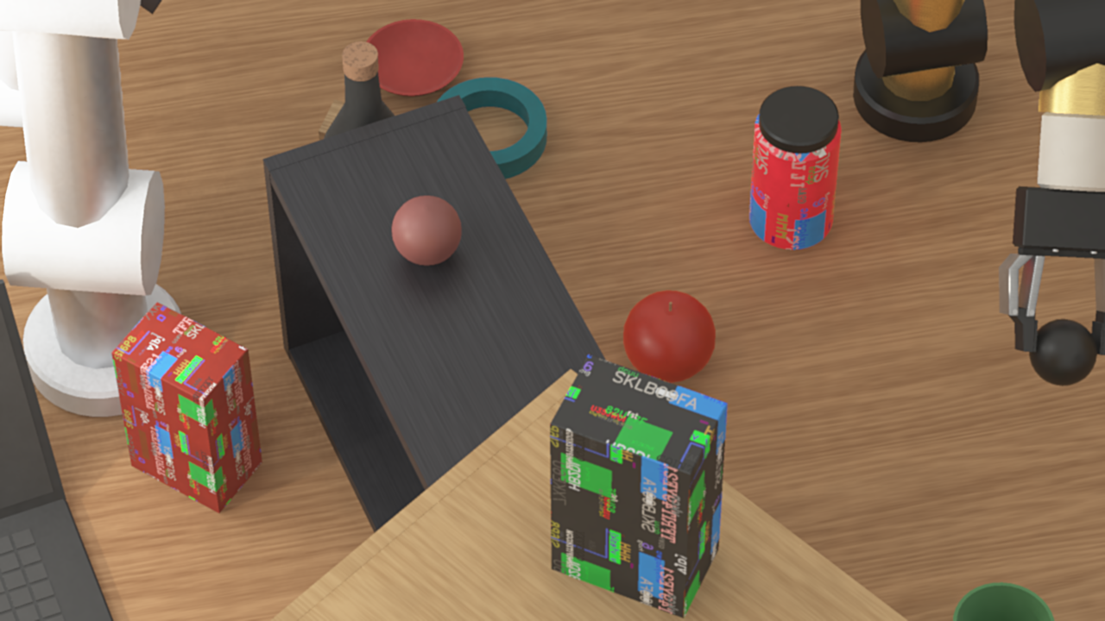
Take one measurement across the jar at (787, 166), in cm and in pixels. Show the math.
Physical size ≈ 7.5 cm
Endpoints: (753, 164), (836, 170)
Size in pixels = √((836 - 753)² + (170 - 164)²) = 83 px
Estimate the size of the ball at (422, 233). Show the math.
Physical size ≈ 5.6 cm
Endpoints: (402, 254), (451, 205)
Size in pixels = √((451 - 402)² + (254 - 205)²) = 69 px
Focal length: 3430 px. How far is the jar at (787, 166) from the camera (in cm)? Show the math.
Distance = focal length · physical size / size in pixels = 3430 · 7.5 / 83 = 309.9 cm
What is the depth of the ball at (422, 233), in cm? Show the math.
Distance = focal length · physical size / size in pixels = 3430 · 5.6 / 69 = 278.4 cm
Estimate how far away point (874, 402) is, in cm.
304.3
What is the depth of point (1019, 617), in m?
2.818
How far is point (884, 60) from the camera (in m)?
3.148
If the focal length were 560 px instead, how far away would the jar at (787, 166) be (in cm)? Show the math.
Distance = focal length · physical size / size in pixels = 560 · 7.5 / 83 = 50.6 cm
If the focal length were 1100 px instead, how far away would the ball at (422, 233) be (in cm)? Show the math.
Distance = focal length · physical size / size in pixels = 1100 · 5.6 / 69 = 89.3 cm
